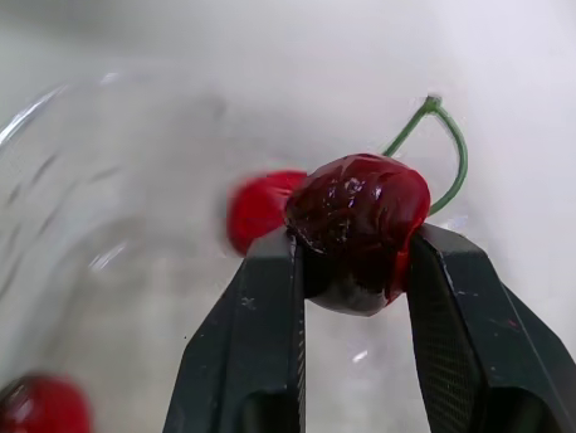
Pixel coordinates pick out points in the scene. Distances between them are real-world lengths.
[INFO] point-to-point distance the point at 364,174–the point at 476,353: 0.040 m
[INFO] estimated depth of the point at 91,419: 0.156 m
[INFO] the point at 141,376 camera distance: 0.180 m
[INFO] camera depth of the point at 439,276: 0.074 m
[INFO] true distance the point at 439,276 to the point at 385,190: 0.021 m
